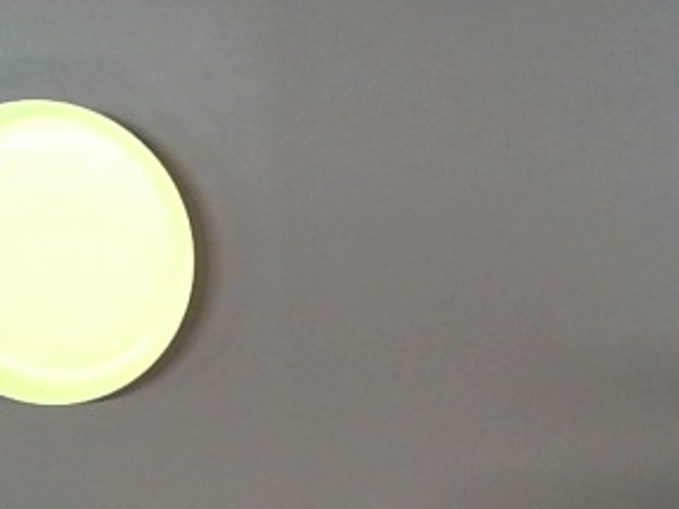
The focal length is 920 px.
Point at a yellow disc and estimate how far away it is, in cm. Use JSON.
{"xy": [43, 245], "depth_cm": 56.7}
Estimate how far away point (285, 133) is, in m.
0.55
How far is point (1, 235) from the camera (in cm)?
56.7
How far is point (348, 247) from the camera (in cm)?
56.1
